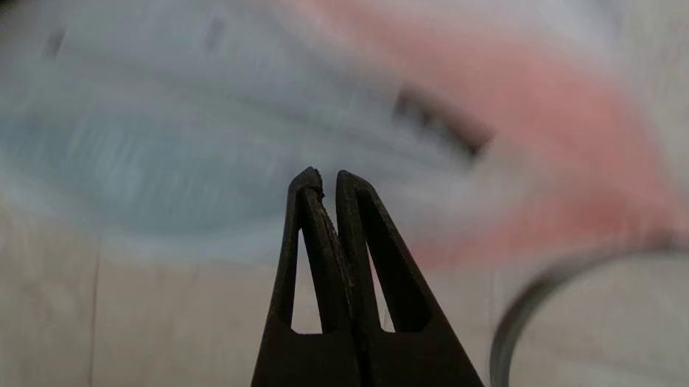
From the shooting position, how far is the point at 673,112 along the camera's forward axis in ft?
1.226

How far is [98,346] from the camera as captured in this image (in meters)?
0.489

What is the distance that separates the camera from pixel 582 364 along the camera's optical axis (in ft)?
1.372

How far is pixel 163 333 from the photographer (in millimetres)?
472

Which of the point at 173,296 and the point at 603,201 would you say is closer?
the point at 603,201

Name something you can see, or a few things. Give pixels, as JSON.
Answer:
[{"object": "thin grey hoop", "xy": [505, 339]}]

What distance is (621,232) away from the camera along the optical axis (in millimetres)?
394

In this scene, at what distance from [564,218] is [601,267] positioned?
0.051 metres

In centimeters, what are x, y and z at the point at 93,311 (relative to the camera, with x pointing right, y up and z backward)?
(-27.1, -12.7, -48.3)

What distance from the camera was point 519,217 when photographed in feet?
1.300

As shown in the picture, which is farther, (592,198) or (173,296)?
(173,296)

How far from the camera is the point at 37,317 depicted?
498mm

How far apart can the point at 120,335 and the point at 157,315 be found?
0.055 meters

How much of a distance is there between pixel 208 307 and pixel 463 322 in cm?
24.1

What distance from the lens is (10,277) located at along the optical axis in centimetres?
49.5

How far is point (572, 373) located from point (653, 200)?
0.158 metres

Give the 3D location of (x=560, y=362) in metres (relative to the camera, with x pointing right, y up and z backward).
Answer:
(0.183, -0.145, -0.421)
